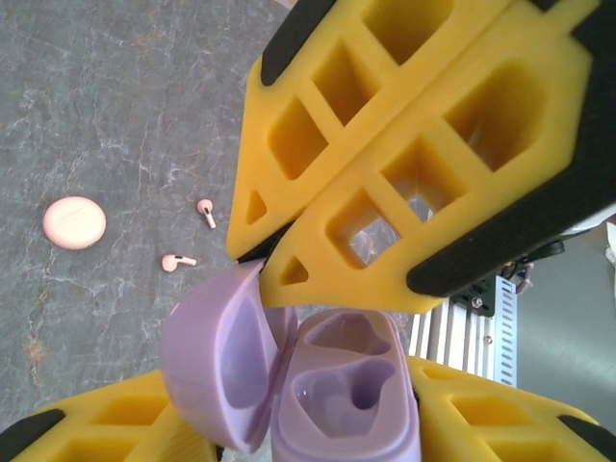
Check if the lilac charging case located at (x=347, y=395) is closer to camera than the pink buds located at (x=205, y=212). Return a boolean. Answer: true
